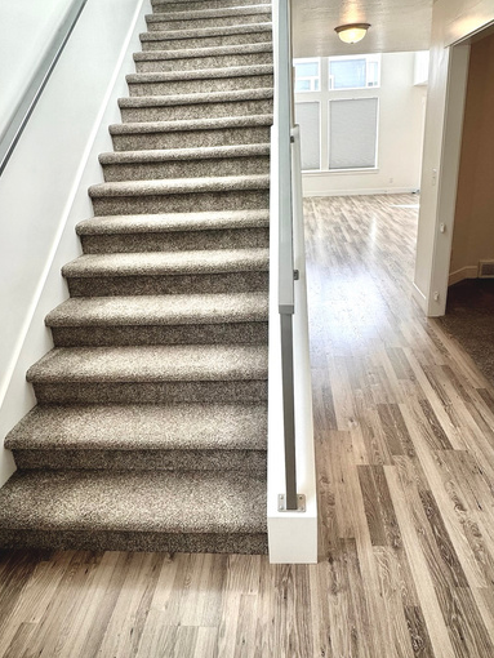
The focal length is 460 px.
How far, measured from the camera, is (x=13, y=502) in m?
1.81

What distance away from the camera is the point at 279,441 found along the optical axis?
5.55ft

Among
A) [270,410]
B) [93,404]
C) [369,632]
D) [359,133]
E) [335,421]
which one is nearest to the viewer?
[369,632]

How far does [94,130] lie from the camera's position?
2705mm

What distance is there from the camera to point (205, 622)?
1523mm

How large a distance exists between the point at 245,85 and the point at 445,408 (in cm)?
236

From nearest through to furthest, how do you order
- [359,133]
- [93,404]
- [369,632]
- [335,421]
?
1. [369,632]
2. [93,404]
3. [335,421]
4. [359,133]

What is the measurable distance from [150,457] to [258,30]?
10.0 feet

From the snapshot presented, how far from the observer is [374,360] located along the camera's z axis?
3.08 meters

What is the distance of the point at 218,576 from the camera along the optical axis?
1.67 m

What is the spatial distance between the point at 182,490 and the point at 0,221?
129cm

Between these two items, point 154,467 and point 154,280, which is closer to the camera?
point 154,467

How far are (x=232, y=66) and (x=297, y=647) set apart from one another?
3257 millimetres

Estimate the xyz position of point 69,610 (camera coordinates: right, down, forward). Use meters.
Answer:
(-0.59, 0.93, 1.60)

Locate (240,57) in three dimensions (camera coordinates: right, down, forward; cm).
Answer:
(-4, -189, 312)

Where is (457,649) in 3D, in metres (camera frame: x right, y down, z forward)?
(0.62, 0.94, 1.39)

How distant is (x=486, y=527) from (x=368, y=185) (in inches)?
349

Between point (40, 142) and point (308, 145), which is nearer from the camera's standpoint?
point (40, 142)

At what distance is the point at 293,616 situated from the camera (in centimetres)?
152

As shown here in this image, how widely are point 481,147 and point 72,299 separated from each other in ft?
12.9

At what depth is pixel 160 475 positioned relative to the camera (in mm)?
1910

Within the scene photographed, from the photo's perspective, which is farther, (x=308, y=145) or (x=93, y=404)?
(x=308, y=145)

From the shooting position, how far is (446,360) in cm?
304
